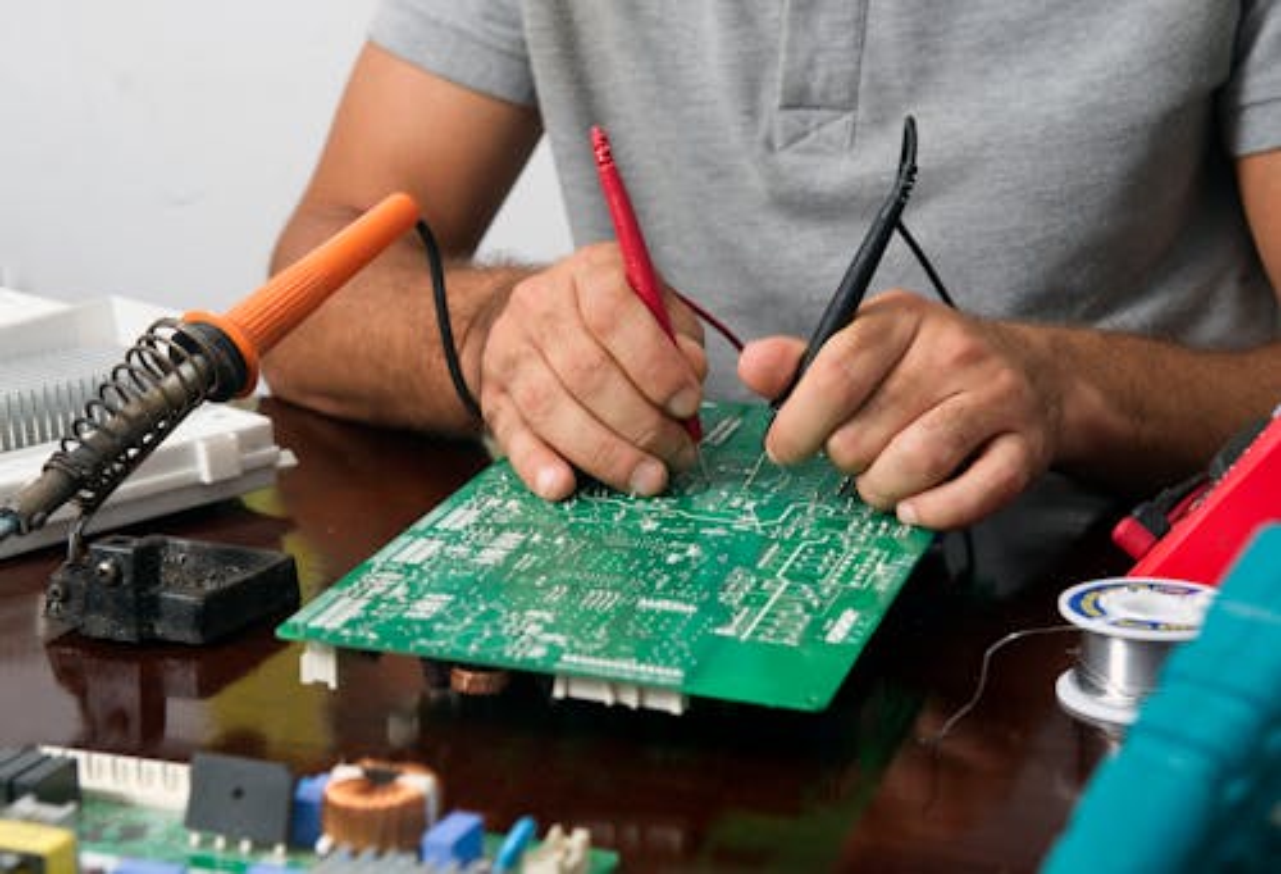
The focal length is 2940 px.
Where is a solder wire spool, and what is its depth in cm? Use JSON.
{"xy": [1125, 642], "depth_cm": 101.9}
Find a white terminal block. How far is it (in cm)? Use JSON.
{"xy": [131, 777], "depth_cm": 95.0}
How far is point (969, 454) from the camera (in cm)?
121.3
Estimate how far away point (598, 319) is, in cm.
123.6
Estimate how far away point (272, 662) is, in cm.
110.5
